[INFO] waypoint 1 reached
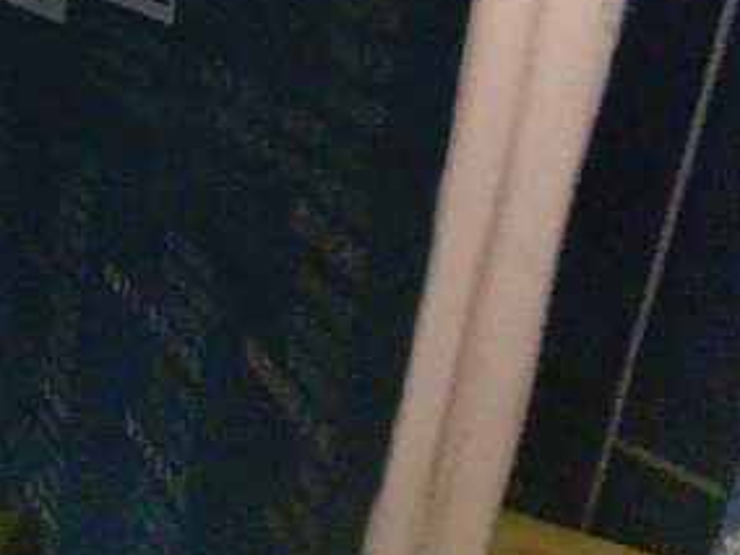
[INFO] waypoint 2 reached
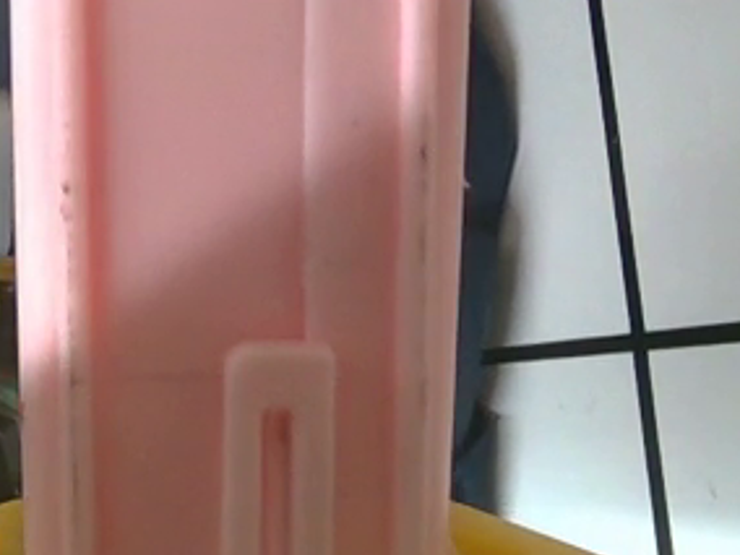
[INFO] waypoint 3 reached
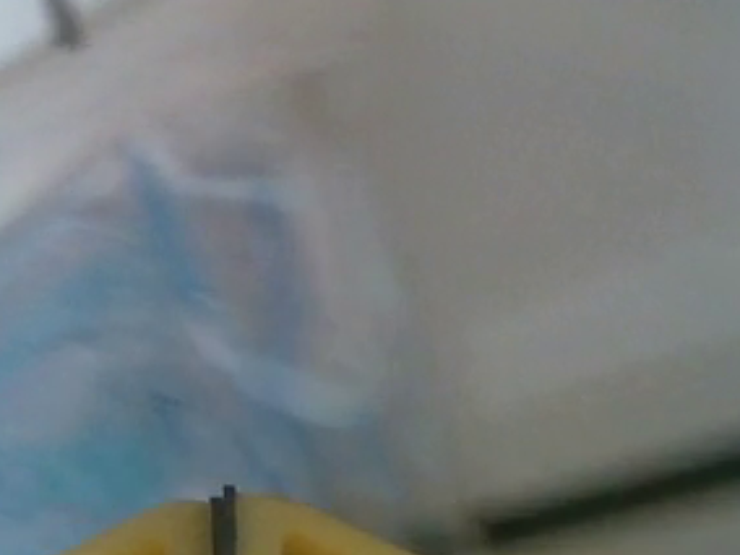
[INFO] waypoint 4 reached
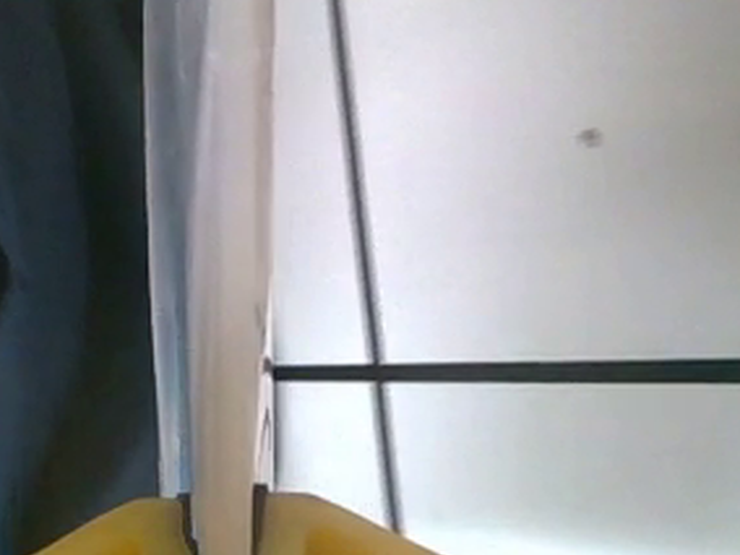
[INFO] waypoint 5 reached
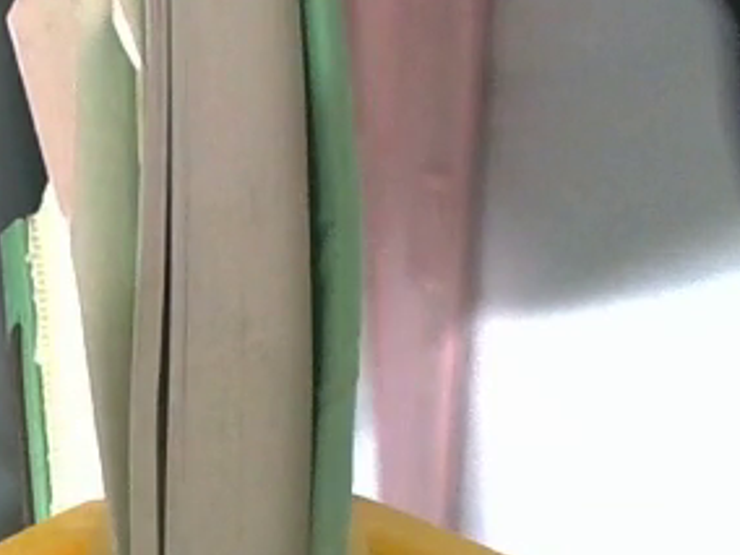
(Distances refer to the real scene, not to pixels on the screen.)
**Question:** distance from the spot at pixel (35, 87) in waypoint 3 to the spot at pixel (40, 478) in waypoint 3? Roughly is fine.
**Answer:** 5 cm

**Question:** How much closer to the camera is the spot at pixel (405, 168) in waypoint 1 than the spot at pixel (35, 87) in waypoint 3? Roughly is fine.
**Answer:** 6 cm

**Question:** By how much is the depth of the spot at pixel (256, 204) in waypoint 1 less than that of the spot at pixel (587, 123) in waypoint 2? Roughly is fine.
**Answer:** 17 cm

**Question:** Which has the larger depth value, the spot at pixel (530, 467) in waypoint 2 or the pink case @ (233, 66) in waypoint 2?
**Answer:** the spot at pixel (530, 467) in waypoint 2

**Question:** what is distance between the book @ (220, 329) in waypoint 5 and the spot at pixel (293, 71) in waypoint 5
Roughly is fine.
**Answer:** 2 cm

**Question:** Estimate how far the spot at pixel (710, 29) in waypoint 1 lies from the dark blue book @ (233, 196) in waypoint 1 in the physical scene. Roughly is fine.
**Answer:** 4 cm

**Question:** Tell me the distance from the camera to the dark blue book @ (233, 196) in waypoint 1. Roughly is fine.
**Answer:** 8 cm

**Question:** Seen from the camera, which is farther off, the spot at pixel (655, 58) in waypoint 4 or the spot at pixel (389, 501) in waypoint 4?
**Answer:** the spot at pixel (389, 501) in waypoint 4

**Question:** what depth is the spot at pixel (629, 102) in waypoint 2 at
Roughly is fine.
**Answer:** 23 cm

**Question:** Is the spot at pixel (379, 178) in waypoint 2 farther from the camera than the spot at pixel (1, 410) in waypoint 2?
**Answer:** nope

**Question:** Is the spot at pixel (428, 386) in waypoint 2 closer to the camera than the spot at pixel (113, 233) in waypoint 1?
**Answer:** yep

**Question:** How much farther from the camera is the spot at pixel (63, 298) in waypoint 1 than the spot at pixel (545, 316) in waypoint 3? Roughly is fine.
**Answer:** 2 cm

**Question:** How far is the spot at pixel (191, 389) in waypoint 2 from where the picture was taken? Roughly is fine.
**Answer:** 6 cm

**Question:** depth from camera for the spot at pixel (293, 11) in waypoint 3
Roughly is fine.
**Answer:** 10 cm

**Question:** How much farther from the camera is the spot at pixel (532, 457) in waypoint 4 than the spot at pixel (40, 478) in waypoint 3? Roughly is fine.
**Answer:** 8 cm

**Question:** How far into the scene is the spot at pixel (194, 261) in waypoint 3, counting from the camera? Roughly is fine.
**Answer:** 11 cm

